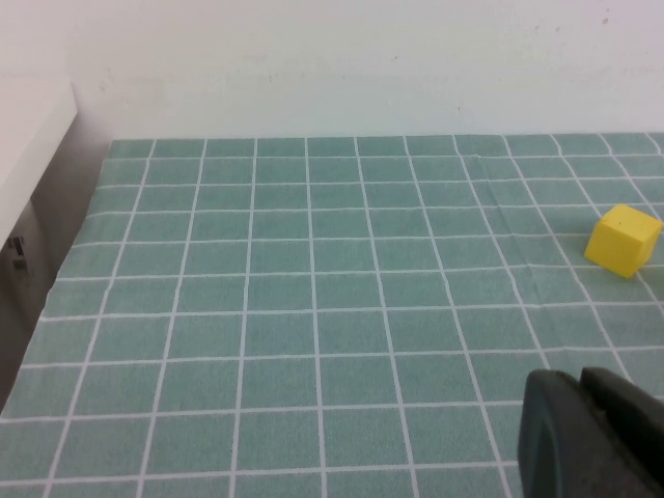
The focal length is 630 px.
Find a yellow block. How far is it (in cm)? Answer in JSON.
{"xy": [624, 239], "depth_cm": 45.7}
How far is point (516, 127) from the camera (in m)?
0.641
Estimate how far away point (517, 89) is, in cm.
61.6
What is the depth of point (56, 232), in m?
0.681
